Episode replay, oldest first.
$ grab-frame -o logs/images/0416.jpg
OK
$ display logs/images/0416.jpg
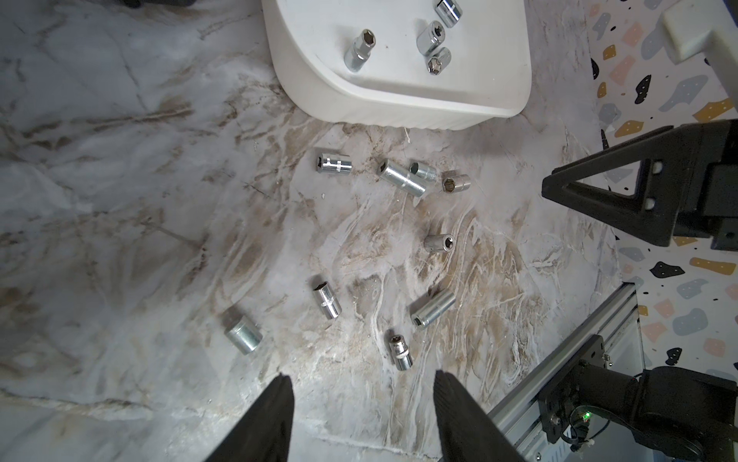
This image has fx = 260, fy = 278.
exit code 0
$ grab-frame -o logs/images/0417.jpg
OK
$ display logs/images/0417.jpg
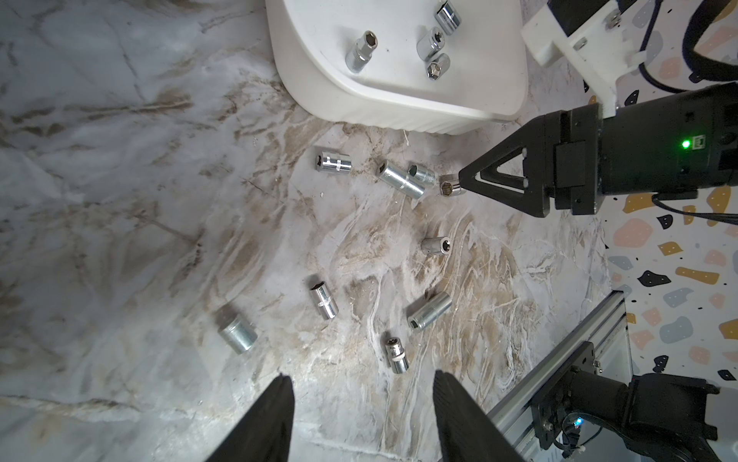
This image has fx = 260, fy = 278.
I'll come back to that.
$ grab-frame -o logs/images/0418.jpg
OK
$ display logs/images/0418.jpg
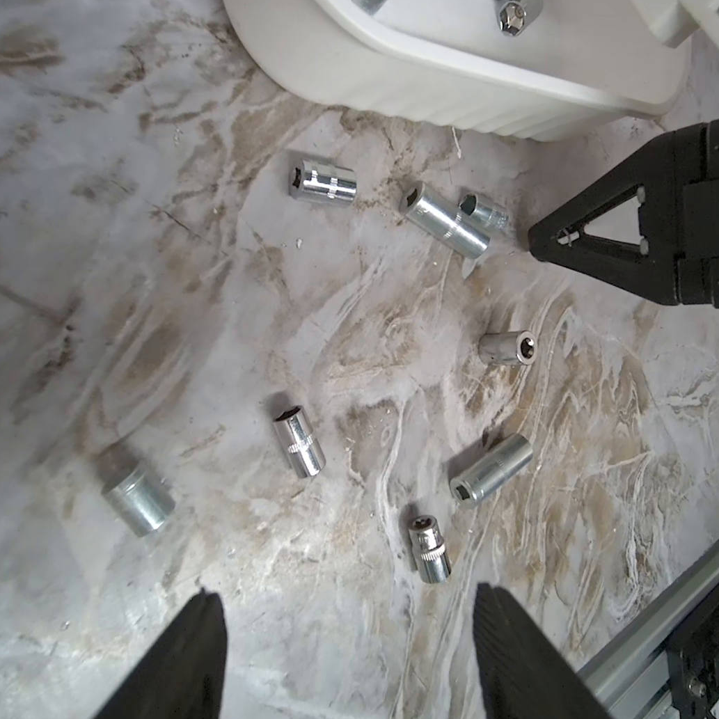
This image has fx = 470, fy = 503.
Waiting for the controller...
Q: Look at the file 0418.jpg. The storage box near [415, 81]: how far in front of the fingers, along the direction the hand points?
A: Around 0.132m.
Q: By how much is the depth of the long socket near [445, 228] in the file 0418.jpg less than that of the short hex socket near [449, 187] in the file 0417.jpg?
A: 0.046m.
